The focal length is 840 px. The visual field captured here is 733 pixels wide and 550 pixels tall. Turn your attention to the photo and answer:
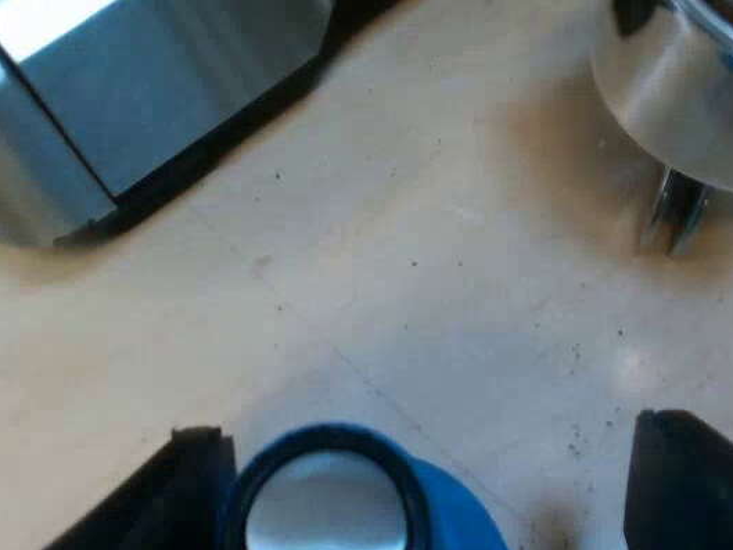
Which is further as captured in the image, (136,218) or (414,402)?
(136,218)

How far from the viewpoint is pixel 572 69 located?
20.8 centimetres

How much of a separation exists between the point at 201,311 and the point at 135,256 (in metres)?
0.02

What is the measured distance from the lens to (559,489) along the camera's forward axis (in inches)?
6.28

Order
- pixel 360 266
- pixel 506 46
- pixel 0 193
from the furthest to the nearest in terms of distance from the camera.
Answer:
1. pixel 506 46
2. pixel 360 266
3. pixel 0 193

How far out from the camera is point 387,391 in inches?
6.77

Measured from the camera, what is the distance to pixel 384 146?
202 mm

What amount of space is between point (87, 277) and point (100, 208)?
23mm

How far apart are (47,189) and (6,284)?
0.04 m

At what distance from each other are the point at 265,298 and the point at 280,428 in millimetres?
30

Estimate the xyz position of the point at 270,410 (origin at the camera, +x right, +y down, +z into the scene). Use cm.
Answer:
(-2.0, 2.8, 17.2)

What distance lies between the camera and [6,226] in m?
0.17

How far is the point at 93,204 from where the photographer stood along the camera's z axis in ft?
0.57

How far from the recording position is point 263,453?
0.10 meters

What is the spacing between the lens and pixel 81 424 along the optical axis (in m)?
0.17

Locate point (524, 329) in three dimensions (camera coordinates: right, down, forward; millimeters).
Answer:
(33, 11, 176)

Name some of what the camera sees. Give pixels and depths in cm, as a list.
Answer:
- blue tamper (460,540): 13.9 cm
